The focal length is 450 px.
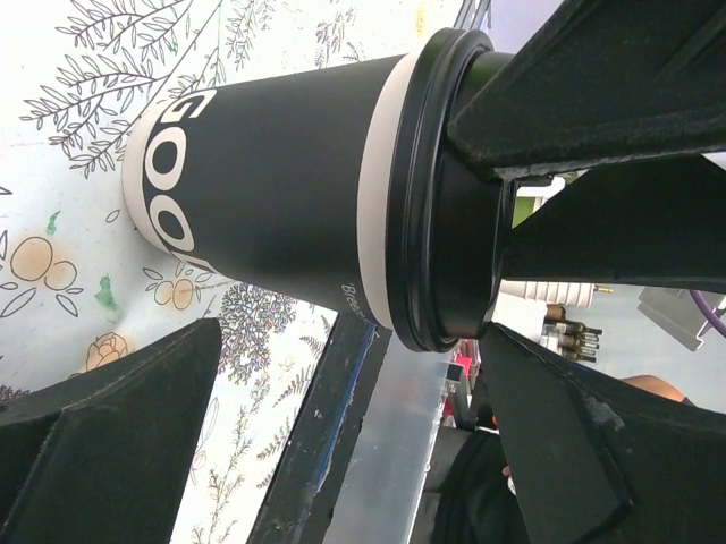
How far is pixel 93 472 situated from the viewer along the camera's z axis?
78 mm

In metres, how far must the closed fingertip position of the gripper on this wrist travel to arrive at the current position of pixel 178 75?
0.11

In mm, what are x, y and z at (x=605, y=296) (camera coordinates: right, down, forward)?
(1459, 117, 2566)

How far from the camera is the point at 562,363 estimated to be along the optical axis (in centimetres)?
10.2

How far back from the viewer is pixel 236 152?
4.64 inches

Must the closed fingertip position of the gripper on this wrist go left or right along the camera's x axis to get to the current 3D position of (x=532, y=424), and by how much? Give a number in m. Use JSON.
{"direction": "right", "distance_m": 0.044}

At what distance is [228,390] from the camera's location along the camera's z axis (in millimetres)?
219

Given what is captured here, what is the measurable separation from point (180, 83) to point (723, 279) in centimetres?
19.4

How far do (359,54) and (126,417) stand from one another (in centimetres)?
27.2

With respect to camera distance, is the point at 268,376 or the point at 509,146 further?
the point at 268,376

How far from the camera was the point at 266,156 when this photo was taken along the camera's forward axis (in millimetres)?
113

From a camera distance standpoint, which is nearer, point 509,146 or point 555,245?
point 509,146

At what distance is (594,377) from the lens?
94mm

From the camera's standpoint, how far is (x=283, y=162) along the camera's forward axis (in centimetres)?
11.0

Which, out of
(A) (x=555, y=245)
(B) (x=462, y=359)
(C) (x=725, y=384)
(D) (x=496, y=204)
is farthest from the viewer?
(C) (x=725, y=384)

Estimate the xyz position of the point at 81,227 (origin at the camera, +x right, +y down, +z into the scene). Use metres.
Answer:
(-0.085, -0.015, 0.137)

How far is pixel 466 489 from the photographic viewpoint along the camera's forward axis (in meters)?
0.95

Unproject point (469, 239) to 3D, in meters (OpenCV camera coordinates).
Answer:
(0.025, -0.008, 0.096)

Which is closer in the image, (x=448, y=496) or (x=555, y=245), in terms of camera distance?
(x=555, y=245)

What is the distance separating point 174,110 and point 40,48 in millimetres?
37

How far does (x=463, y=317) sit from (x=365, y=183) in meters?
0.04

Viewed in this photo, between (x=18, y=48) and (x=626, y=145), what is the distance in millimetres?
145

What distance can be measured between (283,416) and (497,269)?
202mm

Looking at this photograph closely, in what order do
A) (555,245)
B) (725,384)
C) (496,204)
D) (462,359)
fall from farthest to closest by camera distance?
(725,384) → (462,359) → (555,245) → (496,204)

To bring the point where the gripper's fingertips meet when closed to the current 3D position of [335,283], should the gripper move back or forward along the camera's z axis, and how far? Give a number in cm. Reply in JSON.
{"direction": "back", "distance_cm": 3.6}

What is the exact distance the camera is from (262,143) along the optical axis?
4.48 inches

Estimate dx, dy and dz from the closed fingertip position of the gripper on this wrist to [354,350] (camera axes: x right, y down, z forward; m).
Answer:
(0.002, 0.044, 0.221)
